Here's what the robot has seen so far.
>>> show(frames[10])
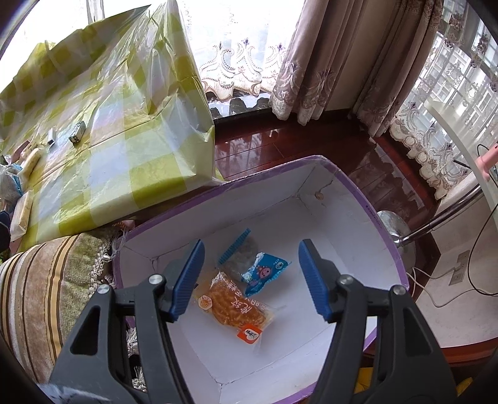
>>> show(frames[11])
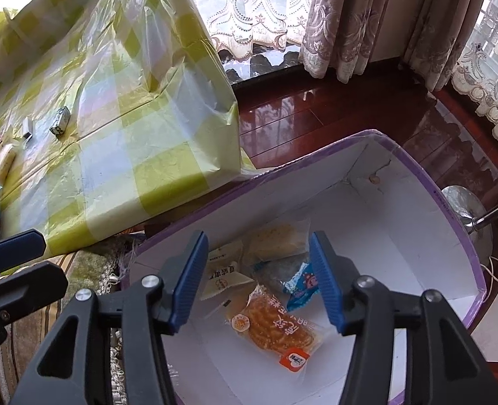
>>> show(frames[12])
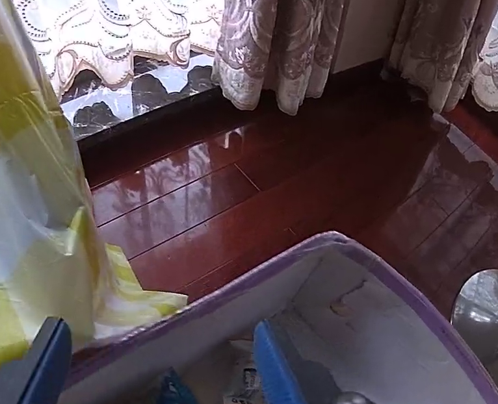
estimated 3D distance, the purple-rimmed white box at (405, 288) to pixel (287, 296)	9.5 centimetres
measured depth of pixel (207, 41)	111.1 centimetres
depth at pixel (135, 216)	96.5 centimetres
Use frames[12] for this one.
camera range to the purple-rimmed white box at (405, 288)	23.8 centimetres
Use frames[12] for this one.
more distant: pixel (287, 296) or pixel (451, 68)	Pixel (451, 68)
